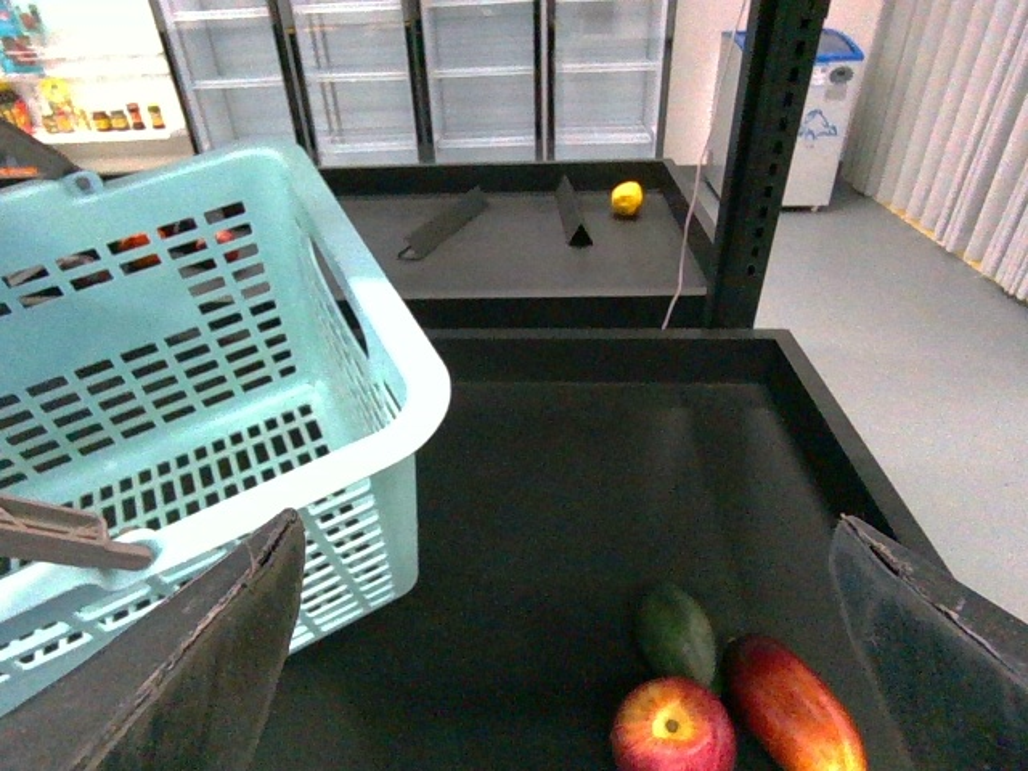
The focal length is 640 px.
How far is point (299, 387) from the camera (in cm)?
51.4
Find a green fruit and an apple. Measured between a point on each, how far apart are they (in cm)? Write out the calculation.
Green fruit: at (678, 632), depth ≈ 48.8 cm
Apple: at (670, 728), depth ≈ 41.0 cm
Gap across the image ≈ 4.2 cm
Depth gap = 48.8 - 41.0 = 7.8 cm
Distance = sqrt(gap across the image^2 + depth gap^2) = sqrt(4.2^2 + 7.8^2) = 8.9 cm
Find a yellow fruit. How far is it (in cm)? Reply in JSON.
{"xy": [627, 199], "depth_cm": 135.3}
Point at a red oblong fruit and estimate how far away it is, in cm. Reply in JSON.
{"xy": [797, 707], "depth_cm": 43.2}
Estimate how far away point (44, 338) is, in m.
0.405
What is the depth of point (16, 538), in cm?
19.9
